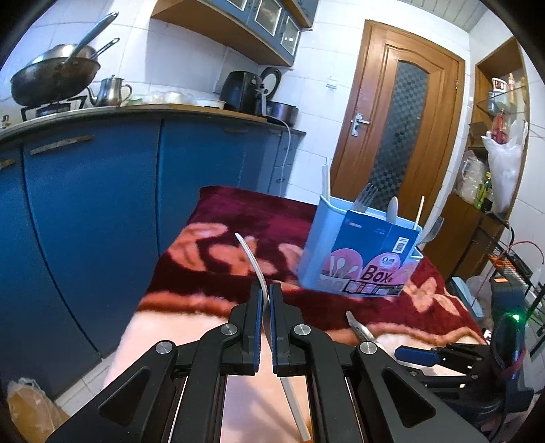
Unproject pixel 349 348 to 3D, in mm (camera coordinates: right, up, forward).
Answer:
(33, -46, 71)

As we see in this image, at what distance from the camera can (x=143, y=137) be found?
43.0cm

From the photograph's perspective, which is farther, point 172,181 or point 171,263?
point 172,181

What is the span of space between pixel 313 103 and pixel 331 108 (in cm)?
14.9

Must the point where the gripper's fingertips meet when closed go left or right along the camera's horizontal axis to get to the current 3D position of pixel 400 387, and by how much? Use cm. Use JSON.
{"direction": "right", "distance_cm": 4.5}

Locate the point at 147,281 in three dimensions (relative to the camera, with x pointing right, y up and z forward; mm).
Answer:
(-433, -174, 654)

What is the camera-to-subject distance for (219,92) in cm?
117.9

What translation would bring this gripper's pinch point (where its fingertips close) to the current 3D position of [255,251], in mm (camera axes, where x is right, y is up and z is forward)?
(-19, 7, 192)

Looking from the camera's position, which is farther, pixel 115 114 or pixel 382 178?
pixel 382 178

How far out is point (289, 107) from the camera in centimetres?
124.9

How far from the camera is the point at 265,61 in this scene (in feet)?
4.024

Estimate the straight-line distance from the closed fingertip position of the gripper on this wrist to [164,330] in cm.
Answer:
12.4

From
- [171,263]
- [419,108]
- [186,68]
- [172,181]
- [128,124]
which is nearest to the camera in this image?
[171,263]

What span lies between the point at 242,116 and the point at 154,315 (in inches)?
31.08

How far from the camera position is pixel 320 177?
1563 millimetres

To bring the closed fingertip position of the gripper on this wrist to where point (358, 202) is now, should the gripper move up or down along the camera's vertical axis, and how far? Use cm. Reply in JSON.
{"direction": "up", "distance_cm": 7.9}

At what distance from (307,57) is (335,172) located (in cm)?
97.8

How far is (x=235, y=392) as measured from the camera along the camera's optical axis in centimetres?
13.7

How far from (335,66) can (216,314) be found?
173.4cm

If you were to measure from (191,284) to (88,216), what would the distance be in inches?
14.77

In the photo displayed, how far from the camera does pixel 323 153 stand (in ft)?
4.868

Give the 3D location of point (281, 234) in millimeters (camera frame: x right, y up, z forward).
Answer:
(26, -2, 387)

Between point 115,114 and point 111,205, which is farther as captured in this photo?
point 111,205

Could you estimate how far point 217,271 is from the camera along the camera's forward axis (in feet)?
0.944

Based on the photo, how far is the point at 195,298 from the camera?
0.218 metres

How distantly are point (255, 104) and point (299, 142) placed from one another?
56.8 cm

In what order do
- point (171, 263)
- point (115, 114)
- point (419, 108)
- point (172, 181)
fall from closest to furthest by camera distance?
point (171, 263), point (115, 114), point (172, 181), point (419, 108)
